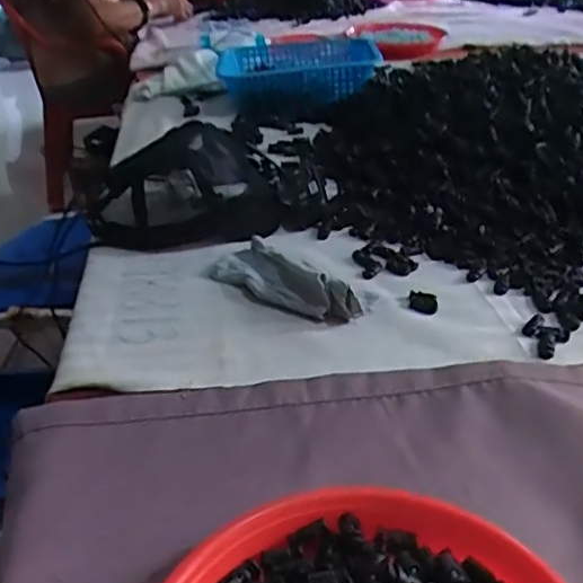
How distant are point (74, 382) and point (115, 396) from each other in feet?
0.13

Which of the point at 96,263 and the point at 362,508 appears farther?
the point at 96,263

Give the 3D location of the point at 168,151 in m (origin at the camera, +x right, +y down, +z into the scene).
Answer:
(-0.149, -0.169, 0.792)

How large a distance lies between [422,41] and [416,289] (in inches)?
43.16

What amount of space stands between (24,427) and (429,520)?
32.2 centimetres

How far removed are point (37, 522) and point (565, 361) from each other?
0.46 metres

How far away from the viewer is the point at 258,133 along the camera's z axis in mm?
1105

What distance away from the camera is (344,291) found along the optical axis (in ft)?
2.05

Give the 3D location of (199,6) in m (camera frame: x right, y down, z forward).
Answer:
(-0.275, -0.847, 1.940)

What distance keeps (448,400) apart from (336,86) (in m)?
0.83

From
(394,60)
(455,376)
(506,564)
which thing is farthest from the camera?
(394,60)

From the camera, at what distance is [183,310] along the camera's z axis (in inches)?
26.70

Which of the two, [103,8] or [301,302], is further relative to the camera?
[103,8]

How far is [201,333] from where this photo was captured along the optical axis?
637 mm

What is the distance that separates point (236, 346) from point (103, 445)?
0.518ft

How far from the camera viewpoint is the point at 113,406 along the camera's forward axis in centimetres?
55.0

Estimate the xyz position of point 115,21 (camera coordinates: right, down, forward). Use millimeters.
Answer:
(-457, -700, 1696)

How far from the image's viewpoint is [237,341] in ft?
2.04

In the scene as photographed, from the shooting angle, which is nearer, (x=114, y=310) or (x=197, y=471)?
(x=197, y=471)

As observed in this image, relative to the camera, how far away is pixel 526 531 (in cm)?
44.0

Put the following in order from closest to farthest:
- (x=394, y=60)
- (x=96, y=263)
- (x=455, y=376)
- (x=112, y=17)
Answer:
(x=455, y=376) < (x=96, y=263) < (x=394, y=60) < (x=112, y=17)

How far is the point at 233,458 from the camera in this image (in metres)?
0.49

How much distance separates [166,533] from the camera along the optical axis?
43.6 centimetres
